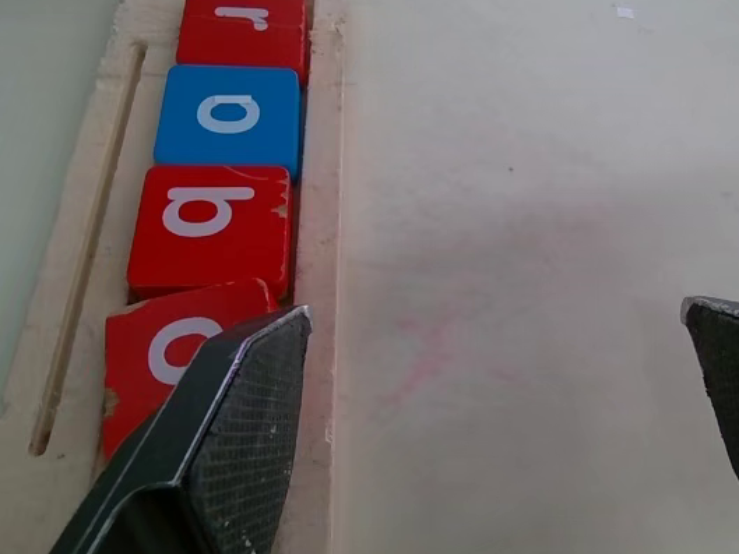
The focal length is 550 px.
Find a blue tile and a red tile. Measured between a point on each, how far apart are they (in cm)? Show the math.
Blue tile: at (228, 115), depth ≈ 13.0 cm
Red tile: at (213, 222), depth ≈ 11.6 cm
Offset across the image ≈ 2.8 cm
Depth offset = 13.0 − 11.6 = 1.4 cm
Total distance = √(offset across the image² + depth offset²) = √(2.8² + 1.4²) = 3.1 cm
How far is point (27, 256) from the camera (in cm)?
11.7
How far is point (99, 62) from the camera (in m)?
0.144
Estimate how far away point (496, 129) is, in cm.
15.2
